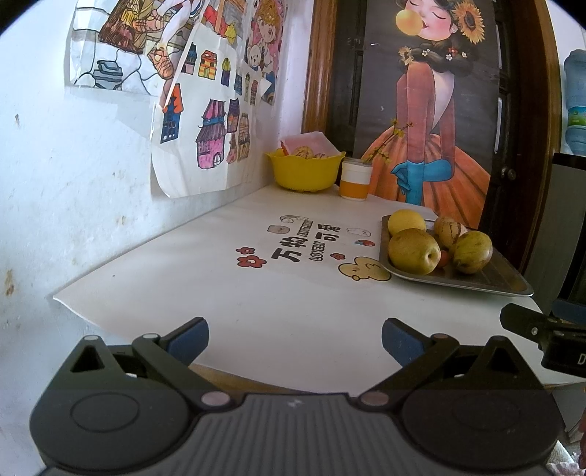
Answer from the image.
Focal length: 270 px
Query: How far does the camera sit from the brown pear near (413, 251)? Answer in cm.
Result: Approximately 26.6 centimetres.
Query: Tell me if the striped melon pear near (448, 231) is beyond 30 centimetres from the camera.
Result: Yes.
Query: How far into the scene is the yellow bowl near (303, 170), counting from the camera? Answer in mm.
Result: Estimated at 631 millimetres.
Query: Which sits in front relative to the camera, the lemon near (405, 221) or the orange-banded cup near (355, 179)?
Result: The lemon is in front.
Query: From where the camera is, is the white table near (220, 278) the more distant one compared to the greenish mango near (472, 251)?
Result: No.
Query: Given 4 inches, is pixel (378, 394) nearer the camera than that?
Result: Yes.
